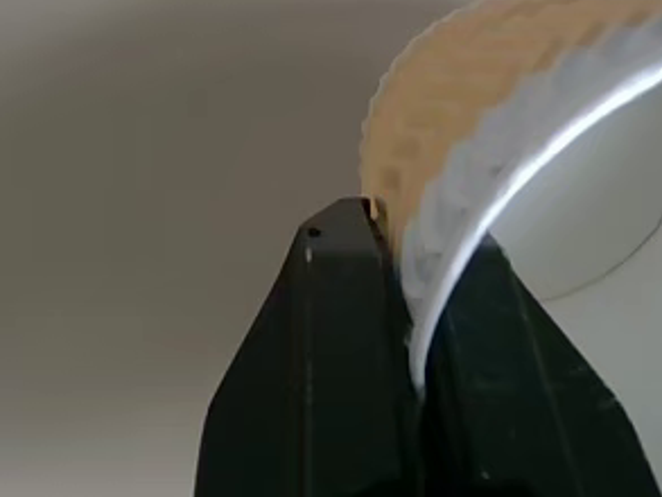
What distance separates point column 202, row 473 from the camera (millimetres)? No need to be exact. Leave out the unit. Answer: 61
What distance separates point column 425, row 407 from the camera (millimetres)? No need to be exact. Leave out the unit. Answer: 68
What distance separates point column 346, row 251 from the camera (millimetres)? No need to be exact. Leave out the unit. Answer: 76
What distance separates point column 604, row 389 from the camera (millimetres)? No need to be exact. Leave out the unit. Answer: 66
